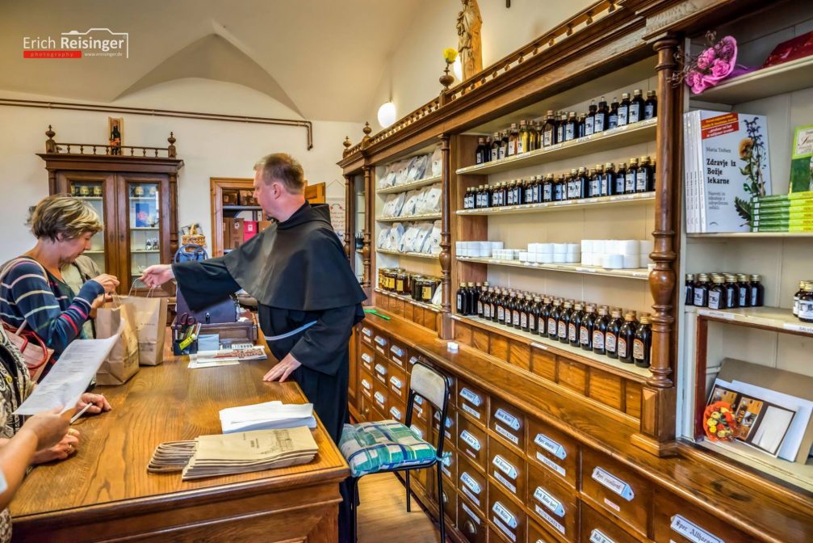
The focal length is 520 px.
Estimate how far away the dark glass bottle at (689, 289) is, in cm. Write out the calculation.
Endpoints: (689, 274), (688, 305)
Physical size ~ 9.6 cm
Size in pixels = sqrt((689 - 688)**2 + (305 - 274)**2) = 31 px
Distance from the camera = focal length * physical size / size in pixels = 520 * 9.6 / 31 = 161.0 cm
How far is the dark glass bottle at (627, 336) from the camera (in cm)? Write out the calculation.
Endpoints: (629, 310), (624, 362)
Physical size ~ 19.1 cm
Size in pixels = sqrt((629 - 624)**2 + (362 - 310)**2) = 52 px
Distance from the camera = focal length * physical size / size in pixels = 520 * 19.1 / 52 = 191.0 cm
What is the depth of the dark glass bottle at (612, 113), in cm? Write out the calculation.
Endpoints: (614, 98), (612, 128)
Physical size ~ 11.8 cm
Size in pixels = sqrt((614 - 612)**2 + (128 - 98)**2) = 30 px
Distance from the camera = focal length * physical size / size in pixels = 520 * 11.8 / 30 = 204.5 cm
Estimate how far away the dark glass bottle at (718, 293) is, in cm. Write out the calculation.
Endpoints: (718, 273), (716, 309)
Physical size ~ 10.6 cm
Size in pixels = sqrt((718 - 716)**2 + (309 - 273)**2) = 36 px
Distance from the camera = focal length * physical size / size in pixels = 520 * 10.6 / 36 = 153.1 cm
